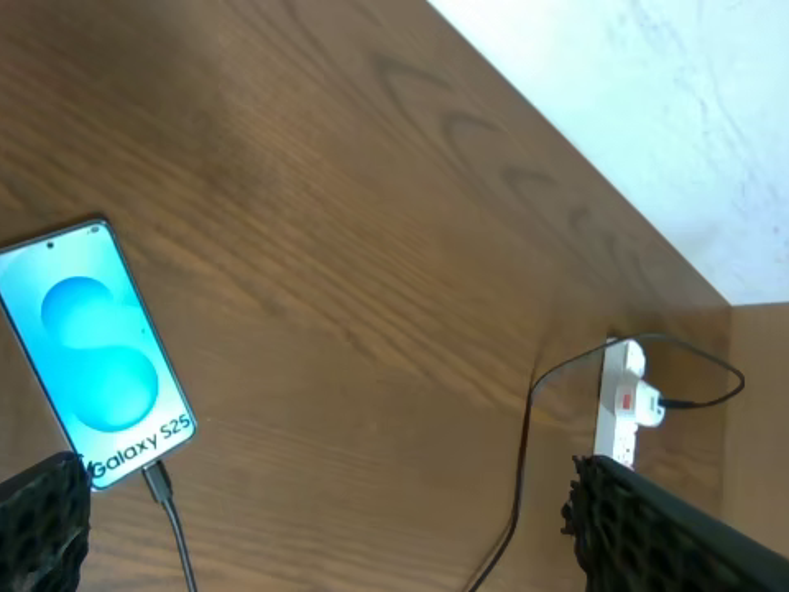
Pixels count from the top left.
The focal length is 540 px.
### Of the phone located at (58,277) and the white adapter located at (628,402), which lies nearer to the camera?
the phone

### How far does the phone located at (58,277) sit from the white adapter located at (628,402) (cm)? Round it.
roughly 62 centimetres

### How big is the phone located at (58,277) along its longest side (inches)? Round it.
roughly 6 inches

